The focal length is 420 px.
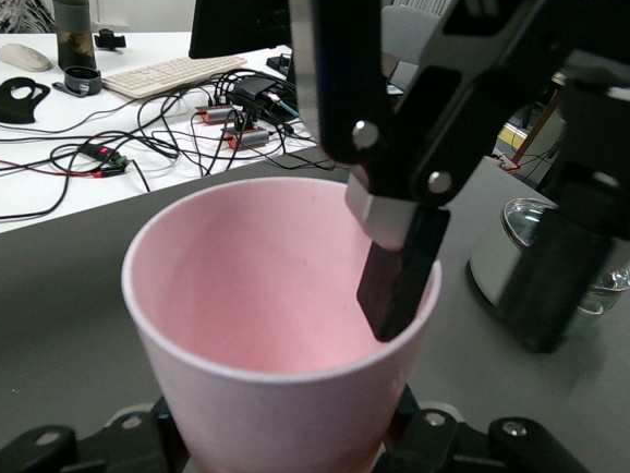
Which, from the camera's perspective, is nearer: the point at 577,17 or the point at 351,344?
the point at 577,17

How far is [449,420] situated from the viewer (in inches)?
4.42

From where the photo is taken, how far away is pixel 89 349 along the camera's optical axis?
51.2cm

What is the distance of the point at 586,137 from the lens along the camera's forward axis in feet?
0.423

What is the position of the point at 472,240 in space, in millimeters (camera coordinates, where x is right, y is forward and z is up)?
(339, 903, -8)

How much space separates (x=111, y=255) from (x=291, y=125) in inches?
22.33

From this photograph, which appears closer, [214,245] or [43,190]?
[214,245]

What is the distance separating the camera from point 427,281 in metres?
0.105

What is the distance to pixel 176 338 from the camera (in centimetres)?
11.3

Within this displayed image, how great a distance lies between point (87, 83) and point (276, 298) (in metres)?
0.984

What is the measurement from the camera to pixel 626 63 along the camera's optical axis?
0.101 meters

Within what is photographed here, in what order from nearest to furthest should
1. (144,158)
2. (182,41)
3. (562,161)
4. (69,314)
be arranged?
(562,161) < (69,314) < (144,158) < (182,41)

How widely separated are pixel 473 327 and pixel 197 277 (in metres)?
0.682

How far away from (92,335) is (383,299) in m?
0.520

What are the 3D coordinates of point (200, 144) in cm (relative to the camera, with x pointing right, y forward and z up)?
(-24.5, 90.3, 19.7)

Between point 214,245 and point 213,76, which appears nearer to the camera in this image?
point 214,245

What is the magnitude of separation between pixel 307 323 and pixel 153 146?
0.805m

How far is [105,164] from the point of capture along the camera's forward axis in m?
0.771

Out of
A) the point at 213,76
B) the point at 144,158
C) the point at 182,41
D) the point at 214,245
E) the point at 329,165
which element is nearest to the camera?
the point at 214,245

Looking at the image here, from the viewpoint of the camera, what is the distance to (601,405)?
656mm

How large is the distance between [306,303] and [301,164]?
82.2cm

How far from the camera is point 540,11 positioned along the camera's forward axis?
0.286 feet

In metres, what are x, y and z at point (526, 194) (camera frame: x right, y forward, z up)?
(0.575, 1.134, 0.114)
